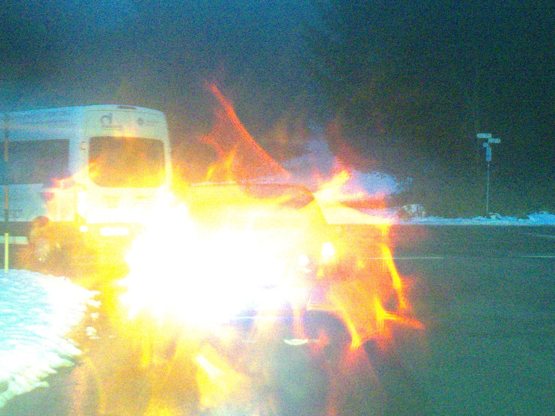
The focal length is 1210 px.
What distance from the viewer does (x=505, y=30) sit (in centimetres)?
5310

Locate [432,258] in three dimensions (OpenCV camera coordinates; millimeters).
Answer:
(2841, 912, 22118)

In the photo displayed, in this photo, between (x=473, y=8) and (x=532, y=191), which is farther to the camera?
(x=473, y=8)

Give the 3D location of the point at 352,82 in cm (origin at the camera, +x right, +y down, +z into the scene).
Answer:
(348, -581, 5623)

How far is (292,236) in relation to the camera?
9.50 metres

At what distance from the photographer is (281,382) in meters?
9.42

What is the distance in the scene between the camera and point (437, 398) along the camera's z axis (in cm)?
865

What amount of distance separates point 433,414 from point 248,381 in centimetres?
177

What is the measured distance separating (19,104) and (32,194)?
3.11 m

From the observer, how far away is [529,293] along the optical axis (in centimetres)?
1634

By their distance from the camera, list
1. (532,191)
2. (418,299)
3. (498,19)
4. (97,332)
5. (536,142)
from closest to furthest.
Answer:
(97,332) → (418,299) → (532,191) → (536,142) → (498,19)

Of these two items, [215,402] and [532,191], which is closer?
[215,402]

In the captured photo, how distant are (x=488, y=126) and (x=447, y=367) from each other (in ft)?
116

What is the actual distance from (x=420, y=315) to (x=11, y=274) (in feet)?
18.9

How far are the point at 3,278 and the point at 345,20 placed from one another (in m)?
41.4

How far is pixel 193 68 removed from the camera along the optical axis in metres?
9.50

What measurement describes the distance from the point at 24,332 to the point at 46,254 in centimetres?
905

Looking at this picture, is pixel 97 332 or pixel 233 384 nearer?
pixel 233 384

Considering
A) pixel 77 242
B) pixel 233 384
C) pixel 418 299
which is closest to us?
pixel 233 384

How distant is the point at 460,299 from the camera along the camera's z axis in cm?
1530

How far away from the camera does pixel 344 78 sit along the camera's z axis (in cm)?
5631

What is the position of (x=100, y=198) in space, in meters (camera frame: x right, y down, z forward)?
(-2.80, -0.15, 19.22)

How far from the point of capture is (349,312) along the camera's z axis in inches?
377
